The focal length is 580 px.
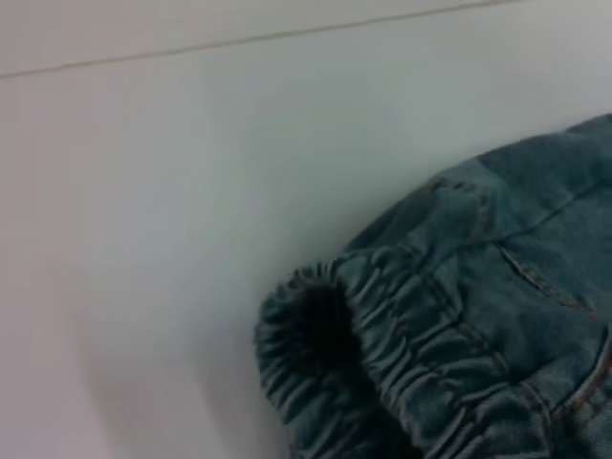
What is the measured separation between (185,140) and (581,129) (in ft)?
0.78

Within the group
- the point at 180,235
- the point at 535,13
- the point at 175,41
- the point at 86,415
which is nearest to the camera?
the point at 86,415

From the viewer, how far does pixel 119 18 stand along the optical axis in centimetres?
35.2

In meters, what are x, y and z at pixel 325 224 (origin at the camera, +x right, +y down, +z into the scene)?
(0.013, -0.004, 0.294)

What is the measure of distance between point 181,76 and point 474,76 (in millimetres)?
187

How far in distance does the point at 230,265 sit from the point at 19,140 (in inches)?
4.90

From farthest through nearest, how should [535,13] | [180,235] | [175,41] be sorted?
[535,13], [175,41], [180,235]

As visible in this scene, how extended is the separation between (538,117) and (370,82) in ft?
0.35

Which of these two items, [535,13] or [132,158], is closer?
[132,158]

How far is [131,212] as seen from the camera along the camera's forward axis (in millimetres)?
278

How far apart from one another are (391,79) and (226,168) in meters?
0.13

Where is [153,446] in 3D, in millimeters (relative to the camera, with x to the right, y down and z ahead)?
(-55, 81, 223)

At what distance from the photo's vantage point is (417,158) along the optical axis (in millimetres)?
330

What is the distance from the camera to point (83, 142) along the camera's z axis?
0.30 metres

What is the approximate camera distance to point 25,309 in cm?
24.5

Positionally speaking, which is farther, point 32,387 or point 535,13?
point 535,13

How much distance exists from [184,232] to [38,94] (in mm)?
114

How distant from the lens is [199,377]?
0.24 meters

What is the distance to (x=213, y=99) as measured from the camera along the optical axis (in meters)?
0.33

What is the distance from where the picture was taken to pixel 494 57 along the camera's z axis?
39.5 centimetres

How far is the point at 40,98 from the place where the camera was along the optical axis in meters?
0.31

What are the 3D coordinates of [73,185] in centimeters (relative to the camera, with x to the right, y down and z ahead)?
(-10.9, -2.3, 28.2)

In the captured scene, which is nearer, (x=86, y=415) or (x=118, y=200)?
(x=86, y=415)
